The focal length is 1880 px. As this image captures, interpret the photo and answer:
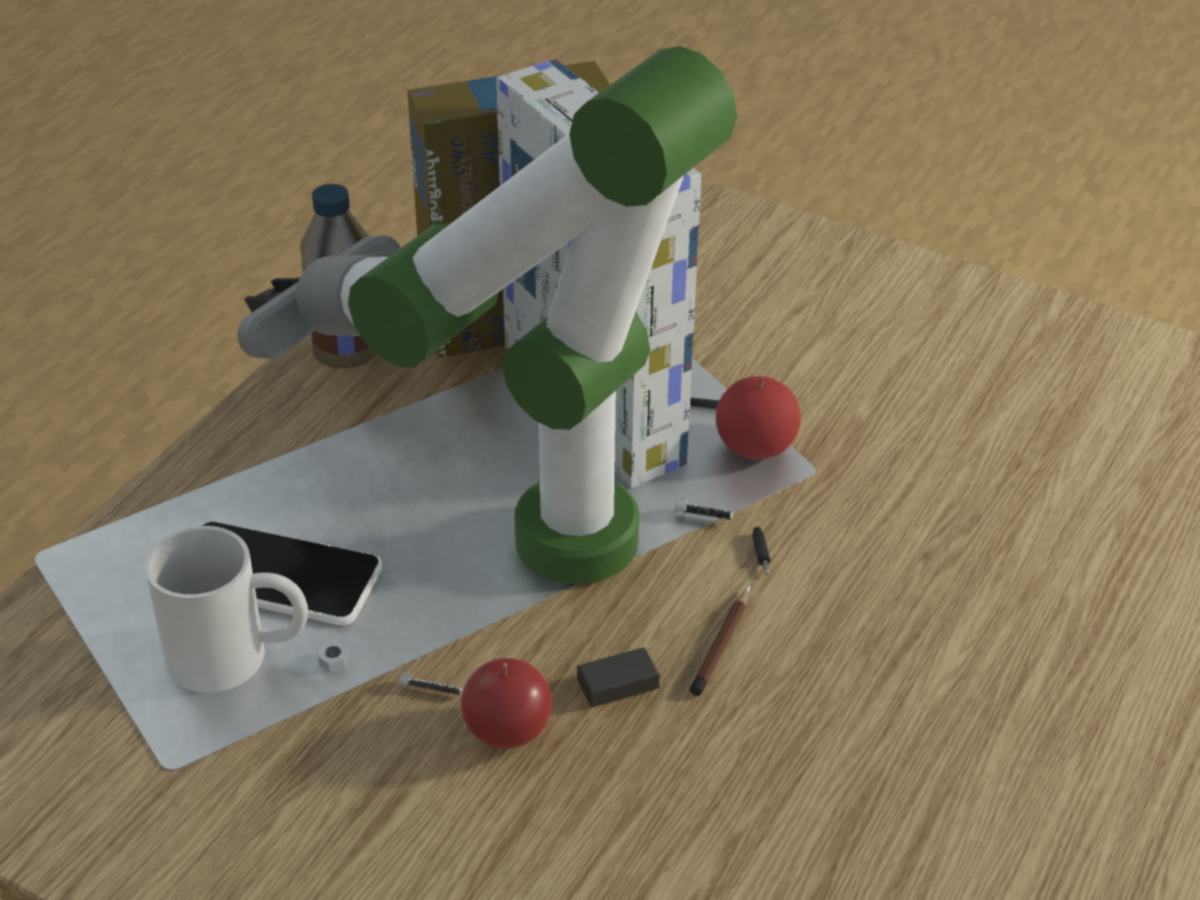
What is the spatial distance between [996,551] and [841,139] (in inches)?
81.11

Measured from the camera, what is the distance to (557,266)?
4.835ft

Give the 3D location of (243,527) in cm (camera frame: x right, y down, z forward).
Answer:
(-27.5, 6.0, 145.5)

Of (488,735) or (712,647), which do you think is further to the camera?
(712,647)

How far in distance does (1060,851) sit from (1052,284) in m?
1.96

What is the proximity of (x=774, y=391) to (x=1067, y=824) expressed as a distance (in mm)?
421

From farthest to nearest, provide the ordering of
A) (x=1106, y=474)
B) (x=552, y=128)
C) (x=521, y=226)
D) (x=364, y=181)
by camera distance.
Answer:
(x=364, y=181) > (x=1106, y=474) > (x=552, y=128) > (x=521, y=226)

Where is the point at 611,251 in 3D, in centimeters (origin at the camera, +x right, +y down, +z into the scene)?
(0.7, -12.8, 121.8)

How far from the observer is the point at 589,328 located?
1273mm

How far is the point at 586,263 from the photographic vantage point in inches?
48.65

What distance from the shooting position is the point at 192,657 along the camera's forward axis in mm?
1315

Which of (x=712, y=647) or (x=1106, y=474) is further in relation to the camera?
(x=1106, y=474)

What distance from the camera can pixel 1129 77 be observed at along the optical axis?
3.58 metres

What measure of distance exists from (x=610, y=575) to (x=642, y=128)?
1.357 ft

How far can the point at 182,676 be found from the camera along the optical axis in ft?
4.37

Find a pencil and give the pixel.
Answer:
(719, 645)

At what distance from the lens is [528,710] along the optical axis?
1.27 meters

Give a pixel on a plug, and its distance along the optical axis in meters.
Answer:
[761, 548], 1.442 meters

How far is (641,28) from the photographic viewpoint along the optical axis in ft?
12.19
